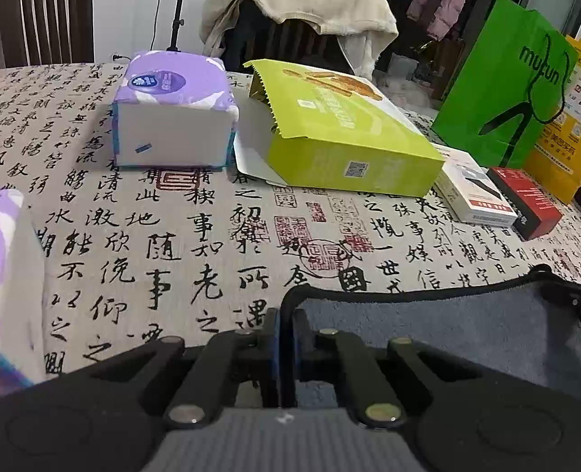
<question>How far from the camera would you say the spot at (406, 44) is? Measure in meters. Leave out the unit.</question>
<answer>2.888</answer>
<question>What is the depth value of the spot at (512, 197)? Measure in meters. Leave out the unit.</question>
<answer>0.360</answer>
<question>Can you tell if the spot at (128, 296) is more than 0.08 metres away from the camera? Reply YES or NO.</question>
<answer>YES</answer>
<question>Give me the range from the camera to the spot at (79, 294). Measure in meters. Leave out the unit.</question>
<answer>0.166</answer>
